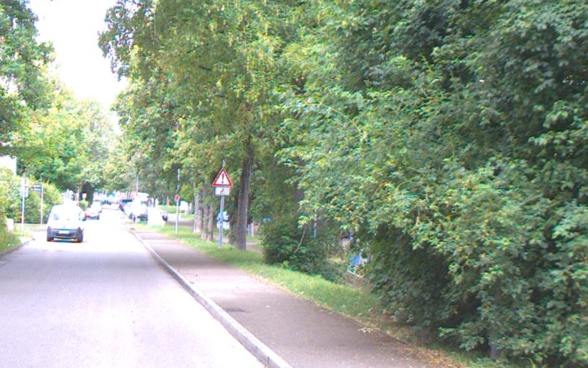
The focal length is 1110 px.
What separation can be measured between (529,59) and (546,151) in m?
0.86

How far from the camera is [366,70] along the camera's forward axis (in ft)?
46.2

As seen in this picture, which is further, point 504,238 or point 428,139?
point 428,139

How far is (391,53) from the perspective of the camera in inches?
535

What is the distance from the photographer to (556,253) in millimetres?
11841

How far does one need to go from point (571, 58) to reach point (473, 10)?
3.60 metres

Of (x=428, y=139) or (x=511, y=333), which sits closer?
(x=511, y=333)

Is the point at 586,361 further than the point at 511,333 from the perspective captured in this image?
No

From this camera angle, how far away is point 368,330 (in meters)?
15.4

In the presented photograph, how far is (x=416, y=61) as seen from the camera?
13.5 m

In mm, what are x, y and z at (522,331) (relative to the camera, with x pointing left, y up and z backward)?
(-2355, -1456, -11881)

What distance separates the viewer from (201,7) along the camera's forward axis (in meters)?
30.0

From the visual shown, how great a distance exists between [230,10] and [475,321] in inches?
722

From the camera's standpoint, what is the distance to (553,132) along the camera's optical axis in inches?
482

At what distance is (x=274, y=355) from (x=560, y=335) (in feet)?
9.95

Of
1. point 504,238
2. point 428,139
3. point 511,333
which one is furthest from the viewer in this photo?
point 428,139

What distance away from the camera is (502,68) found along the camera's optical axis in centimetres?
1282

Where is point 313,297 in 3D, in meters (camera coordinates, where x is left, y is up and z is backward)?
(-0.37, -2.03, -21.00)

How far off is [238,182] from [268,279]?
24.1 metres

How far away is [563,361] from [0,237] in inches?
1373

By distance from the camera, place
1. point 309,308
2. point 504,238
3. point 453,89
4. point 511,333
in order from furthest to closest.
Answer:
1. point 309,308
2. point 453,89
3. point 511,333
4. point 504,238

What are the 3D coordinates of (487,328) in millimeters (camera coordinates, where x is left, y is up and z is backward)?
(-2043, -1467, -12148)

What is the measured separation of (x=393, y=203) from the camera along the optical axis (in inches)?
474
